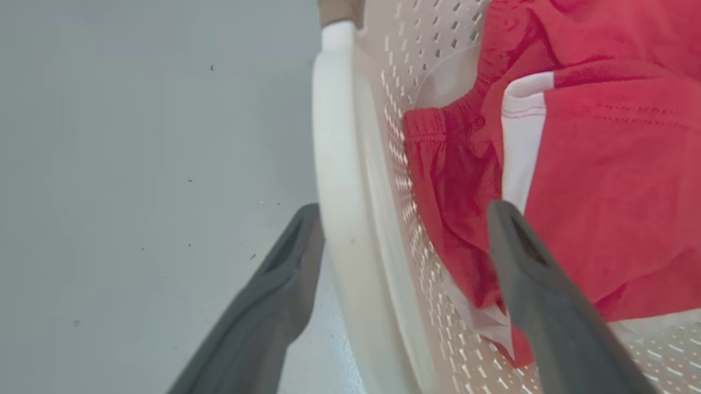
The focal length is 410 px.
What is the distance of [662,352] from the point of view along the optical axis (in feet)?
0.63

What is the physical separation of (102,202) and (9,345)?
0.11 metres

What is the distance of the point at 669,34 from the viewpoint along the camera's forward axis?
5.83 inches

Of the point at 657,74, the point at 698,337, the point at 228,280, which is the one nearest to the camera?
the point at 657,74

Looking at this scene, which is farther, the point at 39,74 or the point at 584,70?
the point at 39,74

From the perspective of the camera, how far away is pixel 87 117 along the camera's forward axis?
0.28 metres

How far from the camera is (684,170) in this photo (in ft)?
0.45

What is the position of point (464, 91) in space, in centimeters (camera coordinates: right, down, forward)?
(5.8, -5.4, 19.9)

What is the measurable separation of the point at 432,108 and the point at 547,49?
0.06m

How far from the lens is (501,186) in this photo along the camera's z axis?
0.575 ft

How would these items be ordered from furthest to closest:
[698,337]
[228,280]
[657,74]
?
1. [228,280]
2. [698,337]
3. [657,74]

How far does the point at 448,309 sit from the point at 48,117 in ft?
0.91

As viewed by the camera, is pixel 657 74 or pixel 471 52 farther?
pixel 471 52

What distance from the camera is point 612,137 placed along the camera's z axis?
0.14 m

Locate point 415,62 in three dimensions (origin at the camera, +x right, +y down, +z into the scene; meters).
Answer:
(0.029, -0.060, 0.176)

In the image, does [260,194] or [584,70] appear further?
[260,194]

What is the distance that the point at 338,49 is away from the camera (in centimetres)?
9.7

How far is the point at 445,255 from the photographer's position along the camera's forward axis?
7.70 inches

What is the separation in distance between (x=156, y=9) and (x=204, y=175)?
0.11 metres

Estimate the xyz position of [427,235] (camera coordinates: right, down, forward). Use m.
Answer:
(0.035, 0.018, 0.187)

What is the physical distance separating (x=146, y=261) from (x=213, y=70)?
0.12m

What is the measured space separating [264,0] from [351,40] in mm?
184

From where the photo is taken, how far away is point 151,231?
27.2 centimetres
